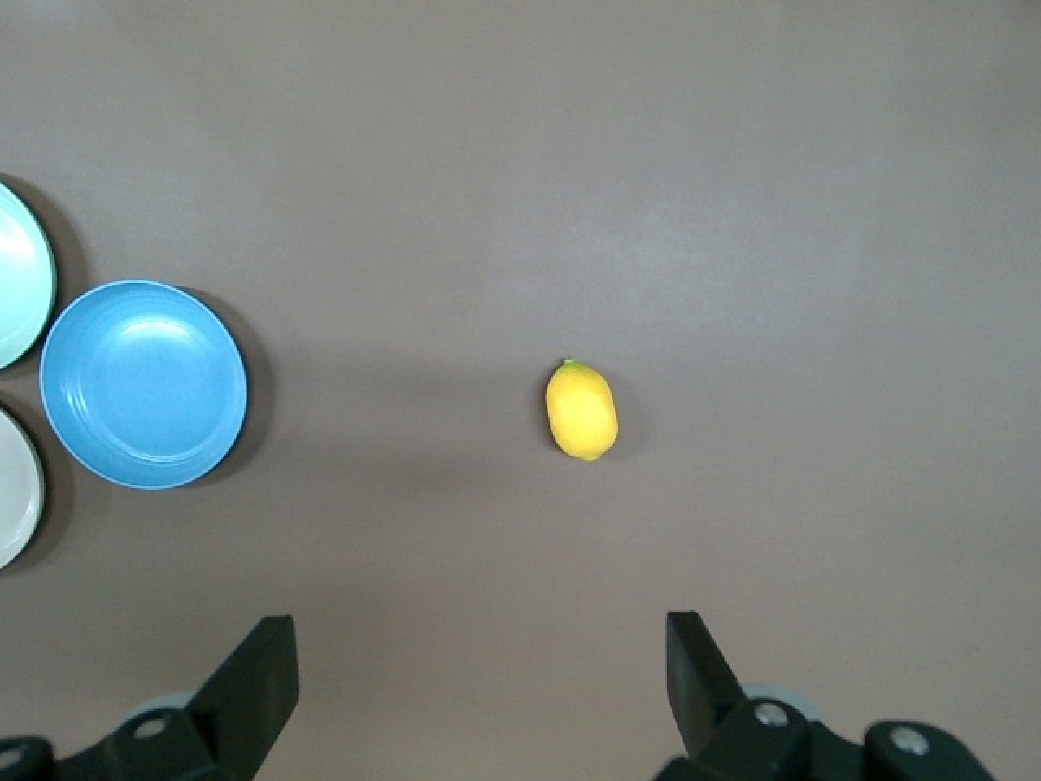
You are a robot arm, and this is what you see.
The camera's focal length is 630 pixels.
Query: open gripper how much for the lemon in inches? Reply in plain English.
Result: Measured across, the lemon comes to 2.2 in.
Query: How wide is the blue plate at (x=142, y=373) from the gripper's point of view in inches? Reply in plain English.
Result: The blue plate at (x=142, y=373) is approximately 7.7 in in width.
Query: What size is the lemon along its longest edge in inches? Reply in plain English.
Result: At full length, the lemon measures close to 3.7 in.
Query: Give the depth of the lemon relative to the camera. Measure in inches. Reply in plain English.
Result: Judging by eye, the lemon is 20.9 in from the camera.
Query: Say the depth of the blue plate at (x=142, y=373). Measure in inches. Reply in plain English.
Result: From the viewpoint of this photo, the blue plate at (x=142, y=373) is 23.4 in away.
